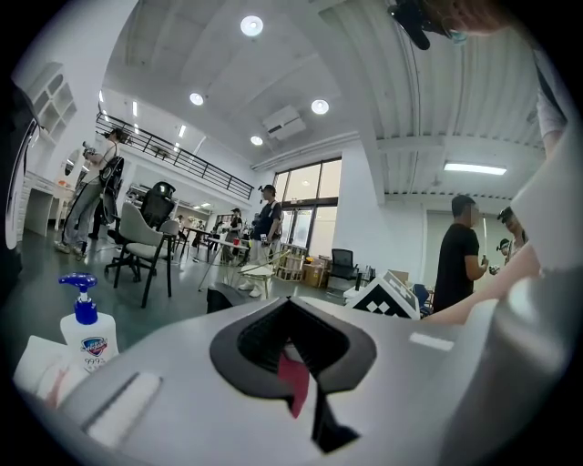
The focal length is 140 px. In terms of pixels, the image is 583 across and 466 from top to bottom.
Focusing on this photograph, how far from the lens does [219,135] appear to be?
16.610ft

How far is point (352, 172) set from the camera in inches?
152.41

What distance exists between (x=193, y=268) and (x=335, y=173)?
503.7 centimetres

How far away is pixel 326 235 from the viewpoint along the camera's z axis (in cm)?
430.2

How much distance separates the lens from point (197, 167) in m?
4.787

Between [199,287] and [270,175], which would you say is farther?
[270,175]

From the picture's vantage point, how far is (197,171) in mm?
4465

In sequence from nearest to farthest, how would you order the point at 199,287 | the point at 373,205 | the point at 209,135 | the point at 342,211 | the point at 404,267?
the point at 199,287 < the point at 404,267 < the point at 373,205 < the point at 342,211 < the point at 209,135

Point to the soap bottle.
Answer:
[86,338]

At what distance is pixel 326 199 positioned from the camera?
453.7 centimetres

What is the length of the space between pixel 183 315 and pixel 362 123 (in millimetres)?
2786

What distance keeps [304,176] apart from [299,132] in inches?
71.51

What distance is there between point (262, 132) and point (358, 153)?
4.118m

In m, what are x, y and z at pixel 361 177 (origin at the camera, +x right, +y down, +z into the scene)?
(2.220, -1.560, 3.666)

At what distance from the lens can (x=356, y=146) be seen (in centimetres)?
395.8

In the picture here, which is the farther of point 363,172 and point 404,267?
point 363,172

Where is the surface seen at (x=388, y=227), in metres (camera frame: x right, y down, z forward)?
(2.549, -0.078, 2.989)

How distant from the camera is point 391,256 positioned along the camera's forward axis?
2.803 meters
